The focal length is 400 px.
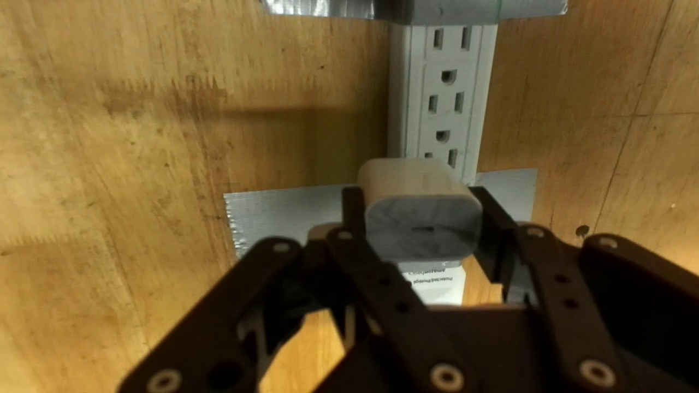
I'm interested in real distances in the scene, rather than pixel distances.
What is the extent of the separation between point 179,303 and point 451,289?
0.17 m

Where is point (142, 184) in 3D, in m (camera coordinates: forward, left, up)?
(0.216, 0.112, 0.007)

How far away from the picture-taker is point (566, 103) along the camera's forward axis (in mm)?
234

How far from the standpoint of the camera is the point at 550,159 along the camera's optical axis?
0.25 metres

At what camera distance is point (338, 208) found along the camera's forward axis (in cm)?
24.0

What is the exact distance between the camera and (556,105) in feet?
0.77

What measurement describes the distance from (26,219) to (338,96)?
18.0cm

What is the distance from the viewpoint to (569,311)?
8.2 centimetres

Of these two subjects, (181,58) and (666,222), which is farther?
(666,222)

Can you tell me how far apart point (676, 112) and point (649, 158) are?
0.03 m

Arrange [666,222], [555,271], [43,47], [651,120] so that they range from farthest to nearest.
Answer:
[666,222] → [651,120] → [43,47] → [555,271]

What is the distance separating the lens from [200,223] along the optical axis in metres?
0.23

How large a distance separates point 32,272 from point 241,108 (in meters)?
0.16

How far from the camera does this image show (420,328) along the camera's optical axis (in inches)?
3.06

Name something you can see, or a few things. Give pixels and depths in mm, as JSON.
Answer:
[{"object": "strip", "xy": [449, 99], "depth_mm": 191}, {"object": "adapter", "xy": [423, 226], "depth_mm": 148}]

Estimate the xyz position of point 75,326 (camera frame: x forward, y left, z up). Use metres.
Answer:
(0.252, 0.173, -0.080)

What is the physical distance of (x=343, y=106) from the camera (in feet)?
0.69
